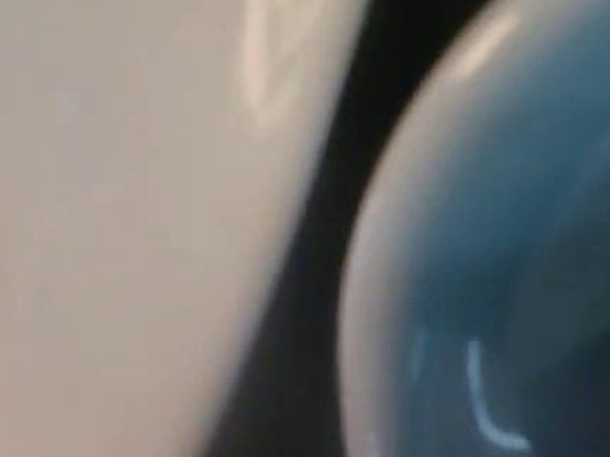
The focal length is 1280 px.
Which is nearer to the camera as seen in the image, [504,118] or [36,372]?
[504,118]

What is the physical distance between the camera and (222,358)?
110mm

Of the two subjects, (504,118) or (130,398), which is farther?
(130,398)

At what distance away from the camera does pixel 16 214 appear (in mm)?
109

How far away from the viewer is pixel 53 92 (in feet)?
0.339

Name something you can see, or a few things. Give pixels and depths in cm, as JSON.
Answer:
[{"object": "dish", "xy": [510, 184], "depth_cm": 9.6}]

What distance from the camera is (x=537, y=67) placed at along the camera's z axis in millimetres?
90

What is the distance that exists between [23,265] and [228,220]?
0.70 inches

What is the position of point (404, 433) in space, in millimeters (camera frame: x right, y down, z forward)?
(8, 17, 106)

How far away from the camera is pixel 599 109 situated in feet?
0.303

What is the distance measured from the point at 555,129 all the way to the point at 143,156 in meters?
0.033

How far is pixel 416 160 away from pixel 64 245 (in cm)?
3.1

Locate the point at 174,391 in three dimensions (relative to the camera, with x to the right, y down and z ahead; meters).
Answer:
(-0.011, 0.013, 0.112)

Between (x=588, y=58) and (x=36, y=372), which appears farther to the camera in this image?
(x=36, y=372)

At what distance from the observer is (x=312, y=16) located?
0.096 metres

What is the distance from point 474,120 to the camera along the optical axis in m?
0.092

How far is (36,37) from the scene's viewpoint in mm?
102
